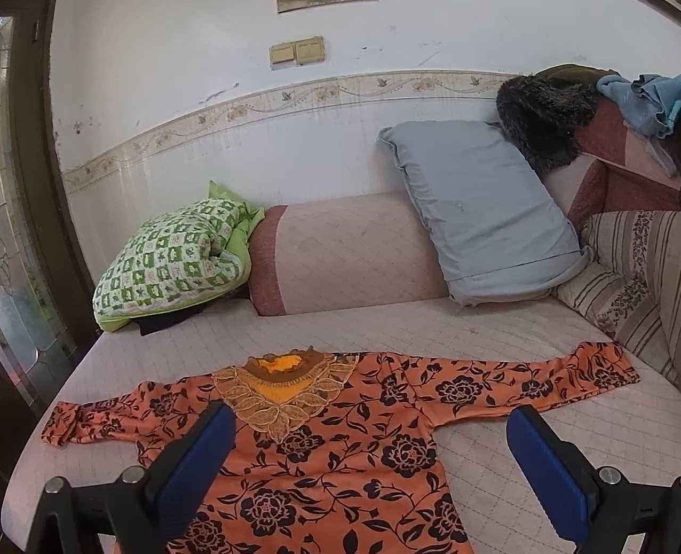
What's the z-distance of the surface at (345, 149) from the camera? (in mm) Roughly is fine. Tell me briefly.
983 mm, roughly.
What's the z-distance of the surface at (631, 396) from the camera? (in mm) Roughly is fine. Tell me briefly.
373 mm, roughly.
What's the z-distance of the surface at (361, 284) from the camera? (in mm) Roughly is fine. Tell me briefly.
804 mm, roughly.
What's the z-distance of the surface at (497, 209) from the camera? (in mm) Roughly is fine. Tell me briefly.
681 mm, roughly.
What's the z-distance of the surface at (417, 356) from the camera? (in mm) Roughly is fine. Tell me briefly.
569 mm, roughly.
